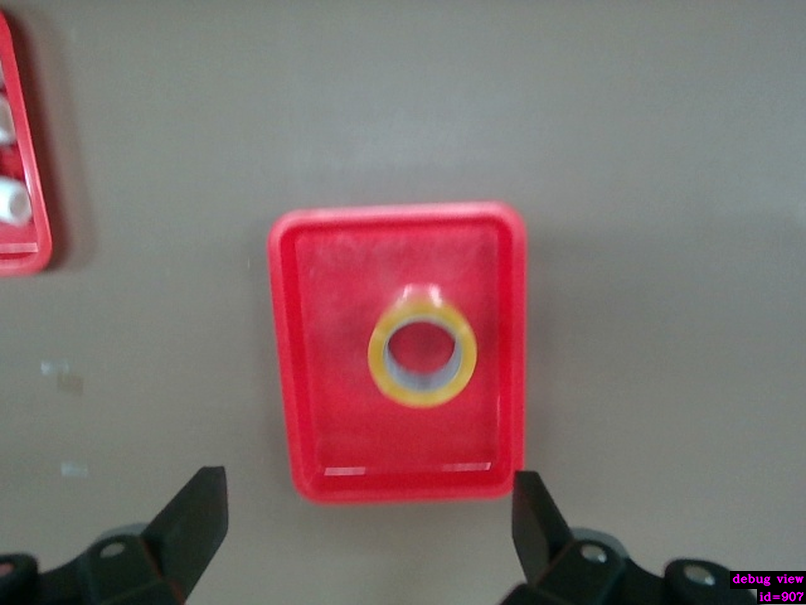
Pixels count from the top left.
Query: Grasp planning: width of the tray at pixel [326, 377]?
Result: Around 26.4 cm across.
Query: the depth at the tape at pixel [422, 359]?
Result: It's roughly 55.2 cm from the lens.
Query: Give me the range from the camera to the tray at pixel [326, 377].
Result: Somewhere near 55.8 cm.
